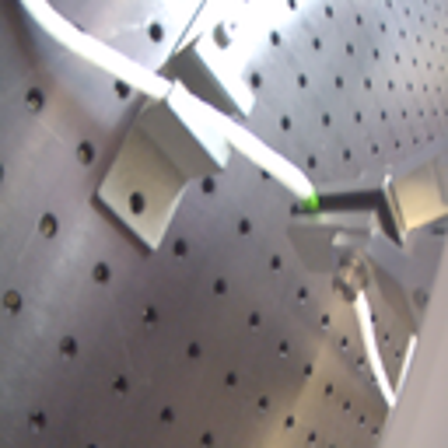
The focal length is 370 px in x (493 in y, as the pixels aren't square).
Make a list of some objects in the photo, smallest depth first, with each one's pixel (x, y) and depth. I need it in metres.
- white cable: [50, 19], 0.110 m
- metal angle bracket: [204, 64], 0.127 m
- metal angle bracket: [169, 141], 0.135 m

